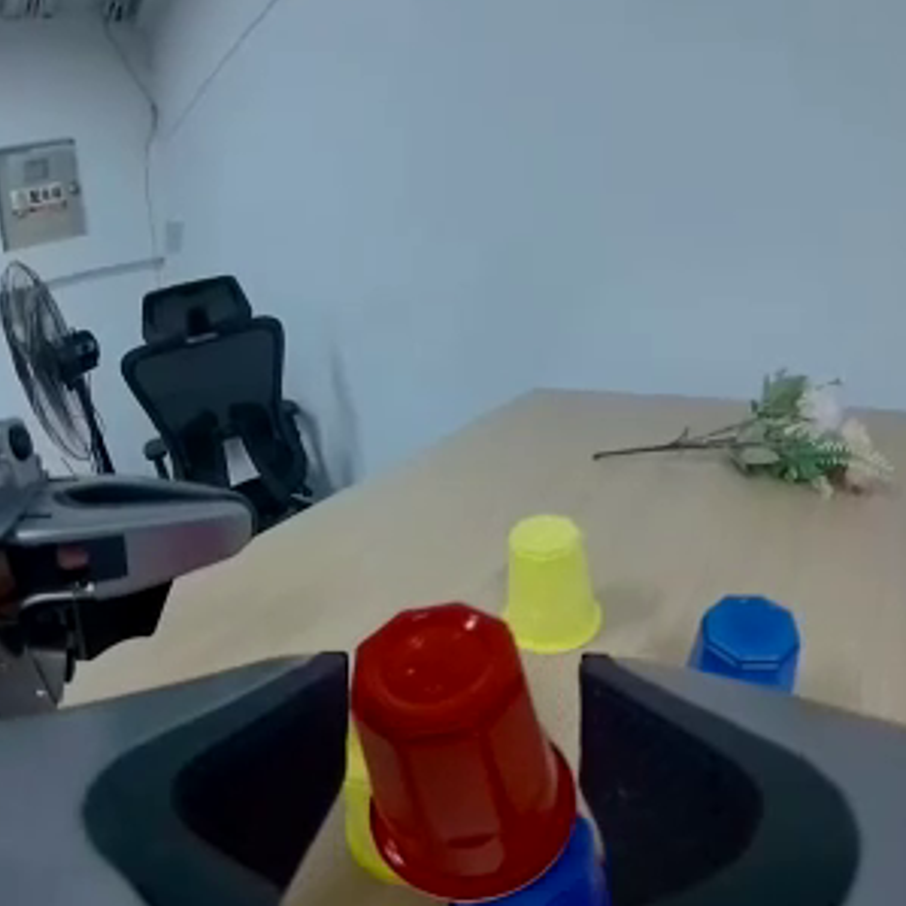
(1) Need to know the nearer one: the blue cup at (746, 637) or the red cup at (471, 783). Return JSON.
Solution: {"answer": "red cup"}
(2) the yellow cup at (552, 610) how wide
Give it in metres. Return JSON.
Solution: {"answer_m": 0.054}
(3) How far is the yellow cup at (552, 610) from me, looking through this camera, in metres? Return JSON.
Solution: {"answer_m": 0.295}
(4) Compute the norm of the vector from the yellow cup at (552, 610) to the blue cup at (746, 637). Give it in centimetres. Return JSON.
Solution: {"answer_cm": 13.4}
